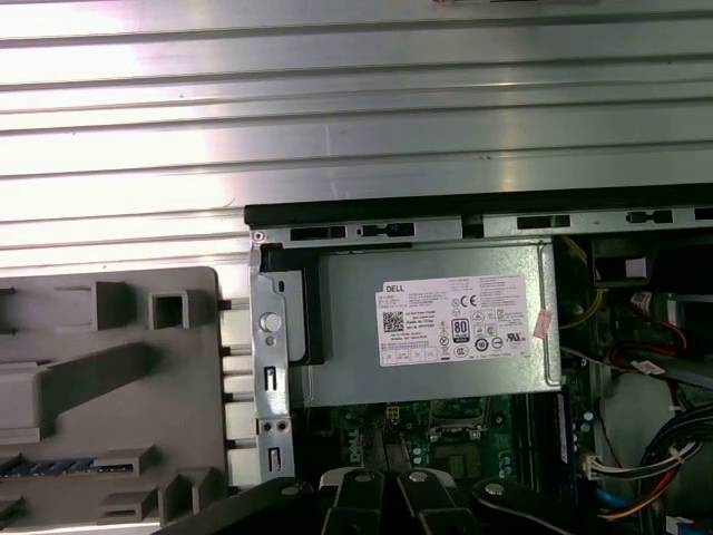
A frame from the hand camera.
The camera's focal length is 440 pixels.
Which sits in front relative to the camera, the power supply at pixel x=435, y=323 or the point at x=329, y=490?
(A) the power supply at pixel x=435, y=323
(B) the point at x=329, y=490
B
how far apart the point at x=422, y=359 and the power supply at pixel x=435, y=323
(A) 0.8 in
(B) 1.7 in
A
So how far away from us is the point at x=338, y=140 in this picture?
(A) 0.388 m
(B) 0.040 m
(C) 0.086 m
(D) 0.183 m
A
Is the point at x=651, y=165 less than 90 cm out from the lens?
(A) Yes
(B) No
A
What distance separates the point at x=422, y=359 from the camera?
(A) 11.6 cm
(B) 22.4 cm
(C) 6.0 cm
B
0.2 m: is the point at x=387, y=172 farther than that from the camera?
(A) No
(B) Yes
B
